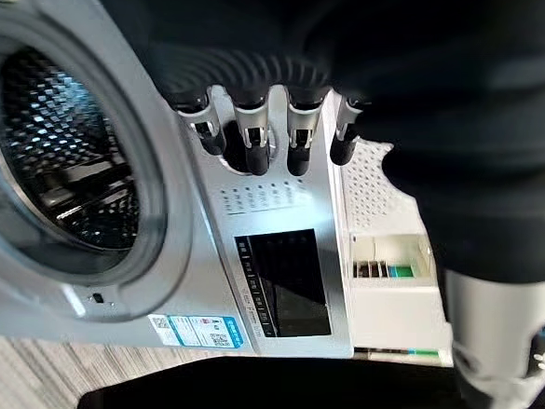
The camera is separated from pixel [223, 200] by 30.8 centimeters.
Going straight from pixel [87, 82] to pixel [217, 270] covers 23.2 centimeters.
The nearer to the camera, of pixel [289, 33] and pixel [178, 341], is pixel [289, 33].
